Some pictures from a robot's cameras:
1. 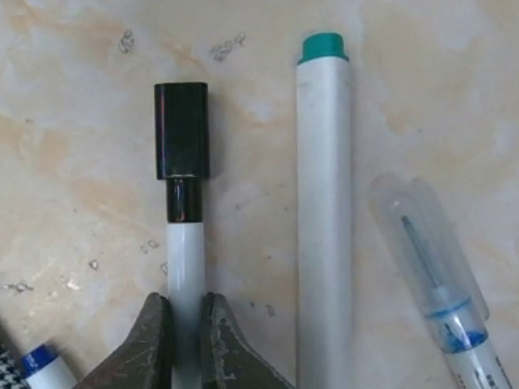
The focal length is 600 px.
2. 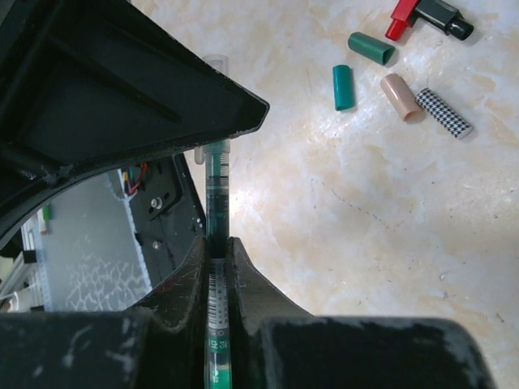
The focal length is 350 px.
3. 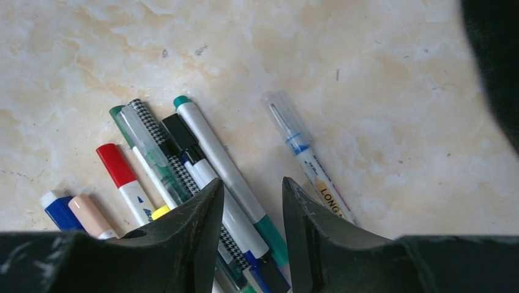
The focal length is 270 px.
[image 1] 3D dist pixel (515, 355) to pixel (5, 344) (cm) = 13
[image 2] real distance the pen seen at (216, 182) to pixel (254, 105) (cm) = 4
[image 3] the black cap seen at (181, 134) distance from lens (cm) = 16
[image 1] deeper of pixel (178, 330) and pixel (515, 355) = pixel (515, 355)
